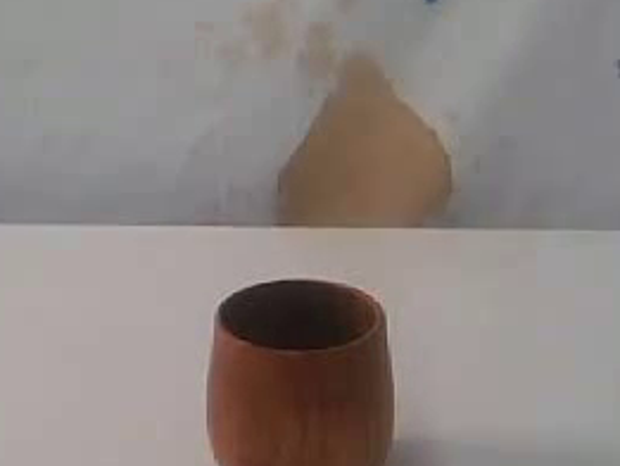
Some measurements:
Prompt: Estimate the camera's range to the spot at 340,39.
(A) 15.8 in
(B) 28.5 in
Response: (B) 28.5 in

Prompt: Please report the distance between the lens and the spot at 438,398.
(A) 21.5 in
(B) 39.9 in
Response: (A) 21.5 in

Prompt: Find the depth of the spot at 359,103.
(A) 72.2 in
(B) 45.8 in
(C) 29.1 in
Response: (C) 29.1 in

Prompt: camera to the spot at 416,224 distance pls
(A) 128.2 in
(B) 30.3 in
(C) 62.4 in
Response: (B) 30.3 in

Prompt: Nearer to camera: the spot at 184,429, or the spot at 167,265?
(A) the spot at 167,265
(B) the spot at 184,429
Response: (B) the spot at 184,429

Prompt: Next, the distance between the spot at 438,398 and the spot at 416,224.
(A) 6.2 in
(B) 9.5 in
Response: (B) 9.5 in

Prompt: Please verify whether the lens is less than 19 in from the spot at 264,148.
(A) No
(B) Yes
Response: (A) No

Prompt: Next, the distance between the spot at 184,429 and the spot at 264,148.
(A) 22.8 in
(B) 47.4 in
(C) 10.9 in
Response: (C) 10.9 in

